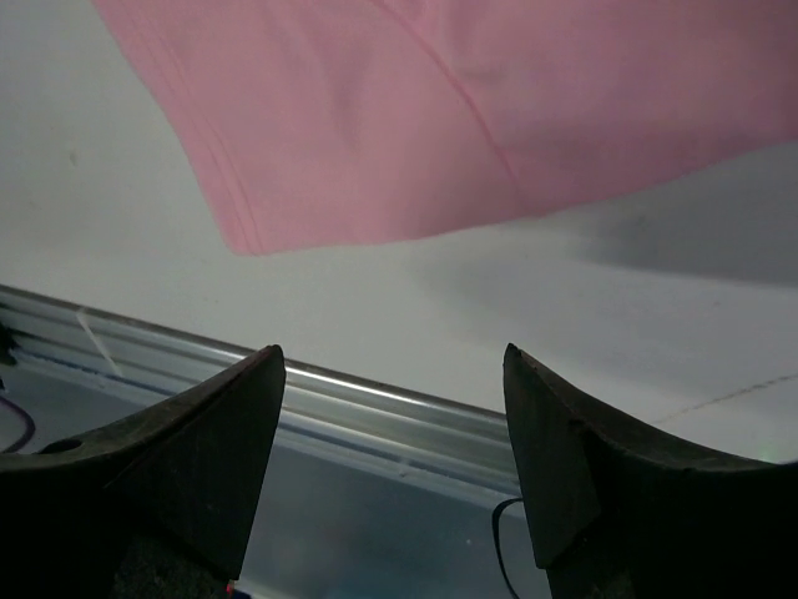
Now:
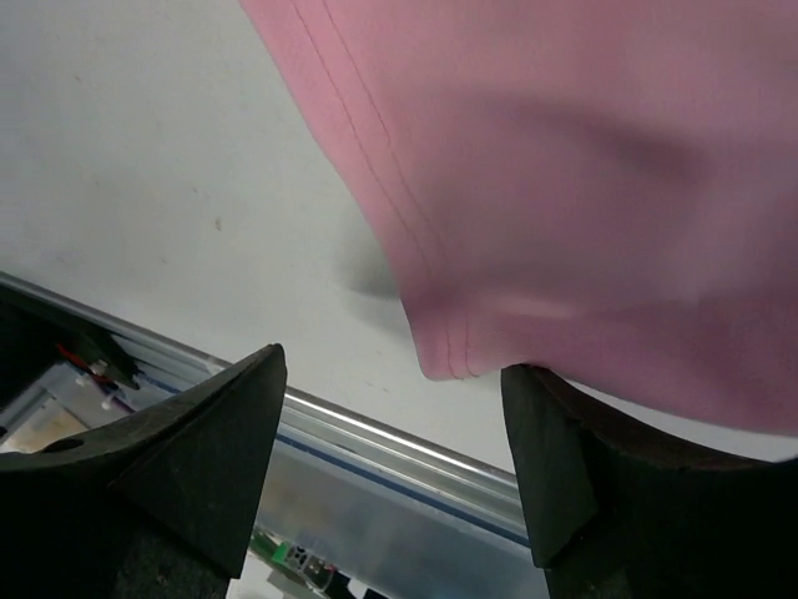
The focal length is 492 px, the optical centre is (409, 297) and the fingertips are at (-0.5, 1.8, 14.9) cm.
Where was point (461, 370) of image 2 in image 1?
[255, 245]
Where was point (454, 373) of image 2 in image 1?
[251, 249]
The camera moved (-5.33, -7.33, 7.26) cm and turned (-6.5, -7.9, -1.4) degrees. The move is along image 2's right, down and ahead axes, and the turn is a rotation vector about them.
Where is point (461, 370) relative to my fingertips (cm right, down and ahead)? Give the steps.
In image 1: (255, 245)
Lens distortion: small
Without the rotation = (255, 245) rotated by (6.5, 7.9, 1.4) degrees = (327, 187)
Disparity in y = 187 - 370 = -183 px
Pixels from centre = 187 - 297 = -110 px
Depth = (focal length * move down - pixels from centre * move ahead) / disparity = (492 * (-7.33) - (-110) * 7.26) / (-183) = (-3606.36 - (-798.6)) / (-183) = -2807.76 / (-183) = 15.3 cm
Right of the camera = (x - centre x) * depth / focal length = (461 - 409) * 15.3 / 492 = 1.6 cm
Down from the camera = (y - centre y) * depth / focal length = (370 - 297) * 15.3 / 492 = 2.3 cm
Offset = (right, down, depth) - fingertips = (1.6, 2.3, 15.3) - (-0.5, 1.8, 14.9) = (2.1, 0.5, 0.4) cm
Would the fingertips close on that exact spot? maybe
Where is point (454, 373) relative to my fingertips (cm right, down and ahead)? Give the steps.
In image 1: (251, 249)
Lens distortion: small
Without the rotation = (251, 249) rotated by (6.5, 7.9, 1.4) degrees = (323, 191)
Disparity in y = 191 - 373 = -182 px
Pixels from centre = 191 - 297 = -106 px
Depth = (focal length * move down - pixels from centre * move ahead) / disparity = (492 * (-7.33) - (-106) * 7.26) / (-182) = (-3606.36 - (-769.56)) / (-182) = -2836.8 / (-182) = 15.6 cm
Right of the camera = (x - centre x) * depth / focal length = (454 - 409) * 15.6 / 492 = 1.4 cm
Down from the camera = (y - centre y) * depth / focal length = (373 - 297) * 15.6 / 492 = 2.4 cm
Offset = (right, down, depth) - fingertips = (1.4, 2.4, 15.6) - (-0.5, 1.8, 14.9) = (1.9, 0.6, 0.7) cm
Would the fingertips close on that exact spot? yes
